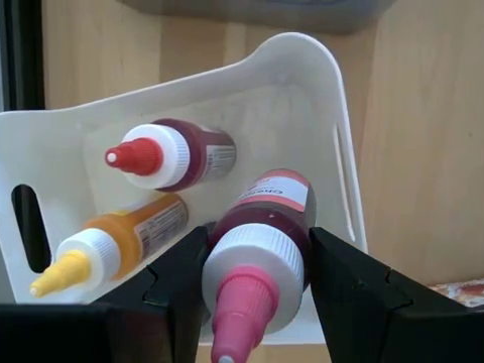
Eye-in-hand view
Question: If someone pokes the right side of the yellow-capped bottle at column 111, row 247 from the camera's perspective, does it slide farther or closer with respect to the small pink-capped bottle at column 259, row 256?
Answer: farther

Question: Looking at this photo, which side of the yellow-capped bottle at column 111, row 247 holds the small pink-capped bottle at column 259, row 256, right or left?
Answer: right

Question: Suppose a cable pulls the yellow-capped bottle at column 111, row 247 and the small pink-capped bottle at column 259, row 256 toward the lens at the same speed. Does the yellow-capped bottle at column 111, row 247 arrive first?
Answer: no

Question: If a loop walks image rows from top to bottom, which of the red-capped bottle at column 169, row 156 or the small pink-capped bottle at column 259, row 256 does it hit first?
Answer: the red-capped bottle

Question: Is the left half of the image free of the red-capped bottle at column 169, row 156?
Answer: no

